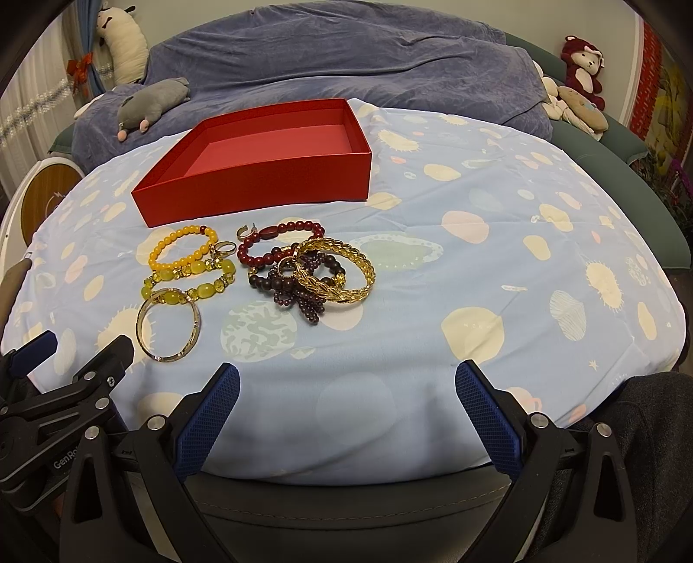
Camera-to-surface at (237, 309) range? Tell me briefly.
Estimated at 6.7in.
Compute the depth of the surface at (390, 299) in camera coordinates. Tell me briefly.
Around 7.0in.
Taking 9in as the threshold, is the surface at (336, 411) beyond it from the camera? Write 1 for yes and 0 for no.
0
Looking at this photo, is the surface at (396, 78) or the surface at (469, 232) farther from where the picture was taken? Answer in a sentence.
The surface at (396, 78) is further.
At what distance from the camera does the surface at (140, 363) appear? Tell me briefly.
5.6in.
depth from camera for the surface at (428, 214)
Tell me briefly.
9.1in or so.
